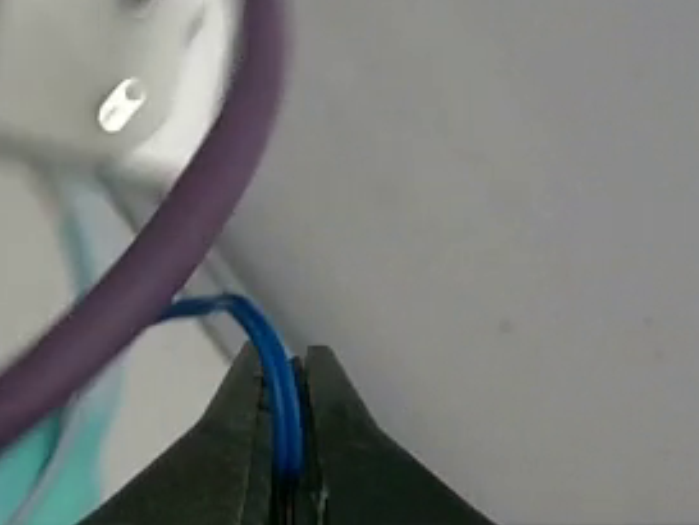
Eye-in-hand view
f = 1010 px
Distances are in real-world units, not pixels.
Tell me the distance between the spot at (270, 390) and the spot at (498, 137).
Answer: 0.454 m
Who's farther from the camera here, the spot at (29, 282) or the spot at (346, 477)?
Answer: the spot at (29, 282)
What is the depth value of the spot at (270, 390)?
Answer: 0.121 m
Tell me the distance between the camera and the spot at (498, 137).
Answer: 0.558 m
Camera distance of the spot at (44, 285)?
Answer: 0.600 m
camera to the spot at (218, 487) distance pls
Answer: 0.091 m
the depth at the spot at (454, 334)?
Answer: 0.636 m
